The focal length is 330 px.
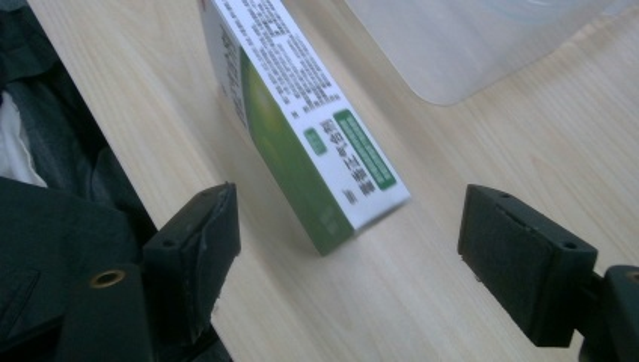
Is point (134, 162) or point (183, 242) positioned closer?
point (183, 242)

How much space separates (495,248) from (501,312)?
0.522ft

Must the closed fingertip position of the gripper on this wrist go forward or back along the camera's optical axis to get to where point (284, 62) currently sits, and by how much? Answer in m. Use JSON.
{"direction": "forward", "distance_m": 0.025}

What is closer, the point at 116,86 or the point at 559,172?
the point at 116,86

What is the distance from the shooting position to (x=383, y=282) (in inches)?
8.05

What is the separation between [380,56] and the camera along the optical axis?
0.263 m

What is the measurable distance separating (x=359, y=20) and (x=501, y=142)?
5.96 inches

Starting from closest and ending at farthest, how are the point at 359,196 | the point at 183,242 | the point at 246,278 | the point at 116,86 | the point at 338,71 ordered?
the point at 183,242 < the point at 359,196 < the point at 246,278 < the point at 116,86 < the point at 338,71

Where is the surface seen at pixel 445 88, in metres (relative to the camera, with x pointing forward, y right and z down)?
(0.248, 0.096, -0.070)

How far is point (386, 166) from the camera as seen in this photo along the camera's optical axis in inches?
5.14

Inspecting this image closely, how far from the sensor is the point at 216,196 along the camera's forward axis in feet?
0.296

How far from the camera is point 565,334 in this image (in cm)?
7.0

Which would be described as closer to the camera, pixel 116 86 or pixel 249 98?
pixel 249 98

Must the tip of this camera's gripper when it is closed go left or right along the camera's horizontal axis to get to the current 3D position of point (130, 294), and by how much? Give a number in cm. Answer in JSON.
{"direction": "left", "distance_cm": 4.3}

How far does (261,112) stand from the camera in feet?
0.528

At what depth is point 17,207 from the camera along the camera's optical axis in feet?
0.817

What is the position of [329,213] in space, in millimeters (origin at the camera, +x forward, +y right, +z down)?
(139, 4, 14)

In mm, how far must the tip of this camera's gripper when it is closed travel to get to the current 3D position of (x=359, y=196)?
12

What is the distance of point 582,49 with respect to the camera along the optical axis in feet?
0.991

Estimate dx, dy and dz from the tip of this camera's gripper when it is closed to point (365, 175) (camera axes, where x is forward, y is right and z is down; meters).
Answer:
(0.014, 0.009, -0.008)

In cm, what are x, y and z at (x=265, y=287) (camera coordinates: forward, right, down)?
(19.2, -3.1, 6.2)

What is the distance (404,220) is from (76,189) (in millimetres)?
271

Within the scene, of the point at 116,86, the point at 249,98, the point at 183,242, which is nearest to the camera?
the point at 183,242

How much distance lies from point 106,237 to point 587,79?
0.434 meters

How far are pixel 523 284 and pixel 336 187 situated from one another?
6.6cm

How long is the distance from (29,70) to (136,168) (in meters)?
0.205

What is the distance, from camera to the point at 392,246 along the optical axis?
0.213 m
